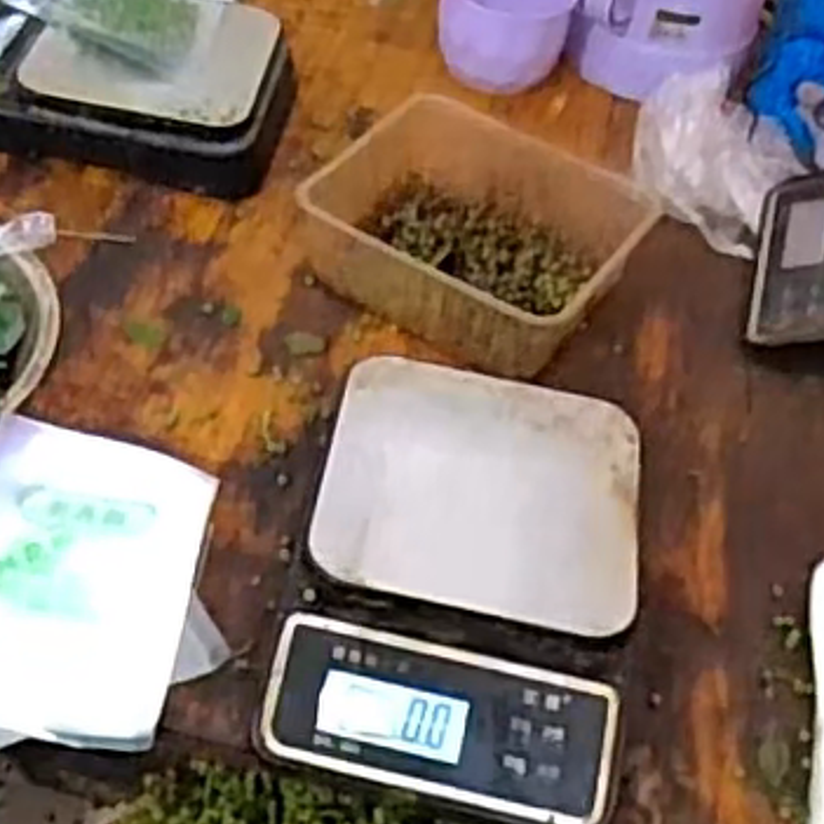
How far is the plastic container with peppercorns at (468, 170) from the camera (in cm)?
76.9
